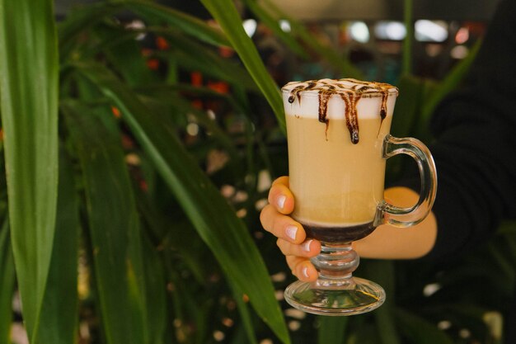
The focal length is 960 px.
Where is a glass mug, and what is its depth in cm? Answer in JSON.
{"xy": [344, 183], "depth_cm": 61.3}
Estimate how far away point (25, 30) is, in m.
0.60
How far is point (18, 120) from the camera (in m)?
0.59
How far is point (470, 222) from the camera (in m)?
0.84
